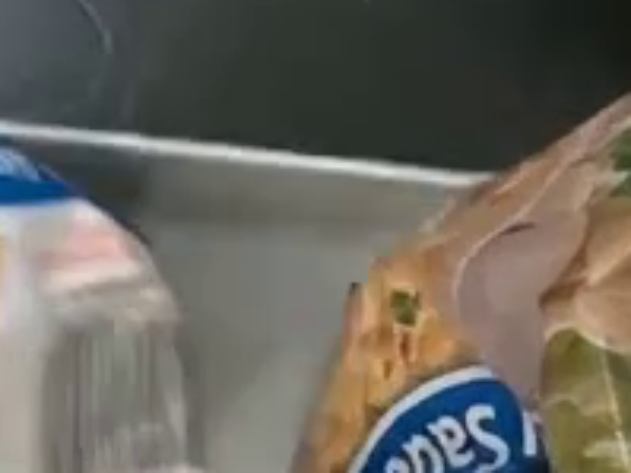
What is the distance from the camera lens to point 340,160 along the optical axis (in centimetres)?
22.0

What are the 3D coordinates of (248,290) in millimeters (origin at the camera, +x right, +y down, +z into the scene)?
(-12, 11, 209)

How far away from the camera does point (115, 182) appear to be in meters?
0.20

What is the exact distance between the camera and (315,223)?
21.3 cm

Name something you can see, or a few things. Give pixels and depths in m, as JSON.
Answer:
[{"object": "blue-and-yellow packet", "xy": [623, 379], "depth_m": 0.078}]

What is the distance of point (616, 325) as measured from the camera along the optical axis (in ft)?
0.26

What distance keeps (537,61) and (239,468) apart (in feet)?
0.36

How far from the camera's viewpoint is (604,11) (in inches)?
9.48

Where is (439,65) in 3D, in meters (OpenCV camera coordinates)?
(0.027, -0.037, 0.228)

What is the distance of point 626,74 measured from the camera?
241mm

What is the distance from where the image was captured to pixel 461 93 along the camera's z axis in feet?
0.75

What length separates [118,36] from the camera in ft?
0.69

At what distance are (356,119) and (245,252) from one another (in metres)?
0.04
